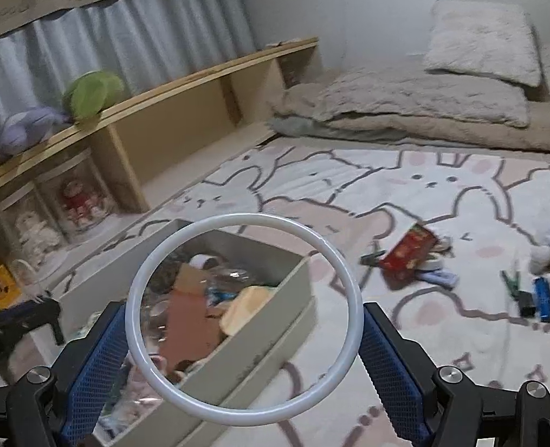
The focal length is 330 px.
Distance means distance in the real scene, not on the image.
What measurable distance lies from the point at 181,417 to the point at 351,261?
0.369 m

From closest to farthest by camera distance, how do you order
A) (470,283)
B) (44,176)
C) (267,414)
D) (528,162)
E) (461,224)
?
(267,414) → (470,283) → (461,224) → (528,162) → (44,176)

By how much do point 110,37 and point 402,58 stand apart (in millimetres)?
1062

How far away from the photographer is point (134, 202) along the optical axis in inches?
31.93

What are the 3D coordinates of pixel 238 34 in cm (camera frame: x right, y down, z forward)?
(-15.3, -86.6, 136.1)

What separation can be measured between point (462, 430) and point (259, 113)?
1.334 m

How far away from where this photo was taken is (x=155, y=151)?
107.8 centimetres

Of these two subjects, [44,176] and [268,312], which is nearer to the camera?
[268,312]

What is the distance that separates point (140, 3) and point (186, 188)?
760mm

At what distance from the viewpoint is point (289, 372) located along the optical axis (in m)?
0.382

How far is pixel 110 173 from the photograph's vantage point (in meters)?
0.783

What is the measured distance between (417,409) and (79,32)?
119.9 cm

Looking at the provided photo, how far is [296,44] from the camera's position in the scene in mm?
1218

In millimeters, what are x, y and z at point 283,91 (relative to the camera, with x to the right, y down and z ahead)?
(36, -487, 1180)

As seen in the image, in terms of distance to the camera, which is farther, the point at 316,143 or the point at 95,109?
the point at 316,143

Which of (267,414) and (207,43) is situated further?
(207,43)

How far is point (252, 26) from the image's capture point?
144.2 centimetres

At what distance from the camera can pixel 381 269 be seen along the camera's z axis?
513 millimetres

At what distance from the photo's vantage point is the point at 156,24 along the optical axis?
1.040 m

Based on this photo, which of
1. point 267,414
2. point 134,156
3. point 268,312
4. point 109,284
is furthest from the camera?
point 134,156

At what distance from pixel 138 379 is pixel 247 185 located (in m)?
0.641

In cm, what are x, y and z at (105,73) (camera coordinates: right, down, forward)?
(-38.6, -34.8, 64.8)

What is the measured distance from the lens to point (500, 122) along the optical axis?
71.5 centimetres
